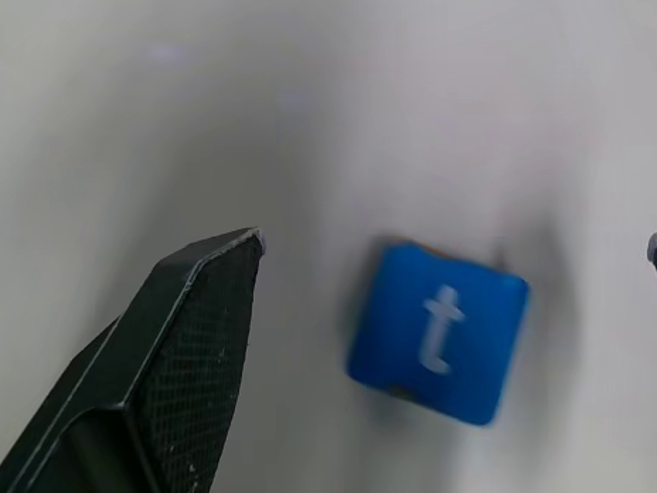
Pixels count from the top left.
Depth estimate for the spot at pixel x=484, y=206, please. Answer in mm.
Maybe 147 millimetres.
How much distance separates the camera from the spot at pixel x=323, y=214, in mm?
Somewhere near 146 millimetres.
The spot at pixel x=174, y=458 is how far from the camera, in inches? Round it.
That's 3 inches.
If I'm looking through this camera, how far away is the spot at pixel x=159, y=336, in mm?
About 66 millimetres from the camera.
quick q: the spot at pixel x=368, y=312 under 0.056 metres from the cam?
no
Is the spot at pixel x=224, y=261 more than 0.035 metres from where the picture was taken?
yes
